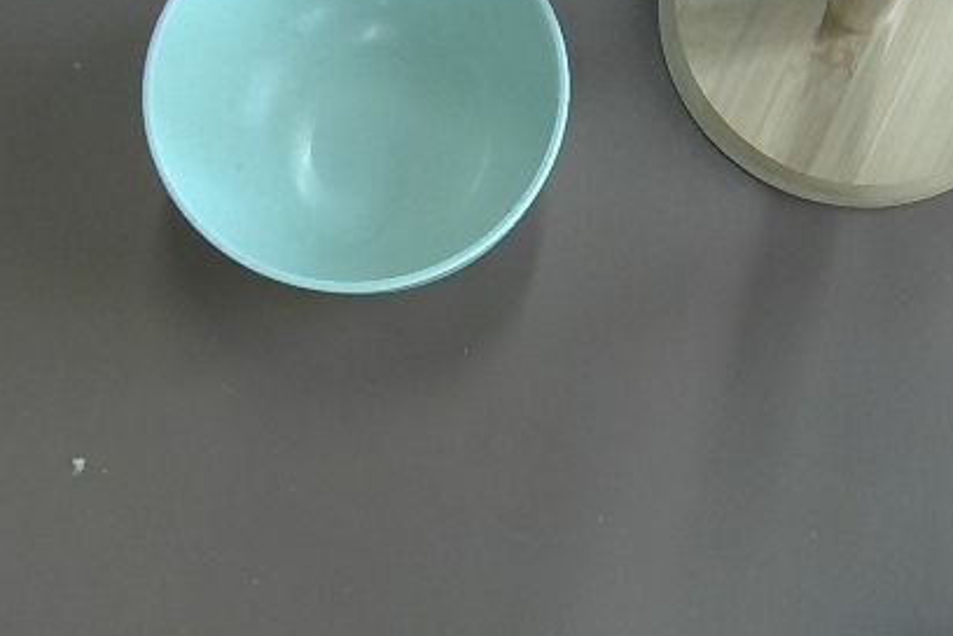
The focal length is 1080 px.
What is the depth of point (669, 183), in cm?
40.0
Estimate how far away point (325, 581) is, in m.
0.374
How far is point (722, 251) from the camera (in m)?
0.396
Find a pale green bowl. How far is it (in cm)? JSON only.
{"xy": [358, 75], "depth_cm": 39.0}
